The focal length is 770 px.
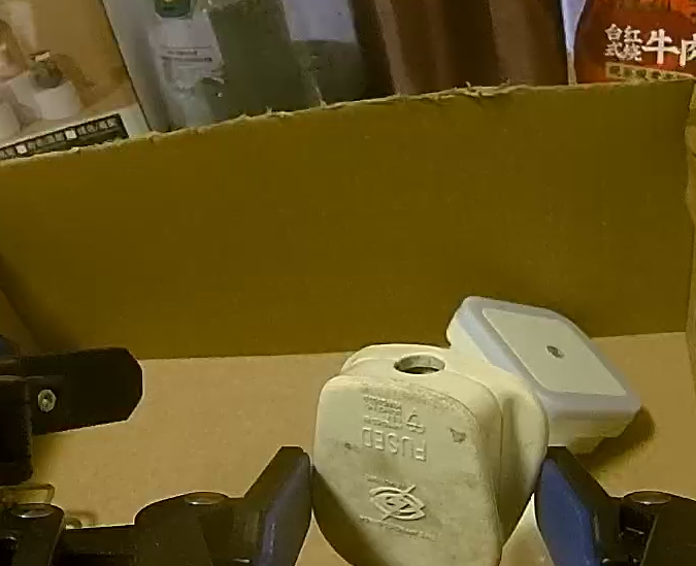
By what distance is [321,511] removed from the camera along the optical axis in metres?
0.14

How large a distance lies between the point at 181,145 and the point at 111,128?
0.15 m

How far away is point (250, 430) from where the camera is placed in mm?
336

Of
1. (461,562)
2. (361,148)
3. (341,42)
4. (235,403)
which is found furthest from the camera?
(341,42)

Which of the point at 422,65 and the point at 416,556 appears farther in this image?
the point at 422,65

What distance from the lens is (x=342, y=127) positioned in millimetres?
271

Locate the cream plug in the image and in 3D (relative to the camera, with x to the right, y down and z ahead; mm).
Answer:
(426, 472), at (13, 32, 127)

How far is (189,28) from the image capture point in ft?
1.23

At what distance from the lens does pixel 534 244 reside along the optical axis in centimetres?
29.3

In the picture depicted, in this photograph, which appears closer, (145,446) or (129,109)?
(145,446)

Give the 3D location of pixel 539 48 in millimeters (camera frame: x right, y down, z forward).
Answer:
(94, -117, 364)

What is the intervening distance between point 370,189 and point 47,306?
184mm

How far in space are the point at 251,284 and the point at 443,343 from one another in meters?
0.09

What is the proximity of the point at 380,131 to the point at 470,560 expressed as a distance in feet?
0.58

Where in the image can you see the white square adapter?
[543,366]

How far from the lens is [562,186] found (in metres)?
0.27

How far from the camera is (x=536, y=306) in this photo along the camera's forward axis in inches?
11.99

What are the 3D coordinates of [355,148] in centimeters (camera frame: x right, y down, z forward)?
(0.2, -4.8, 27.7)

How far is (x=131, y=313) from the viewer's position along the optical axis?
1.181ft
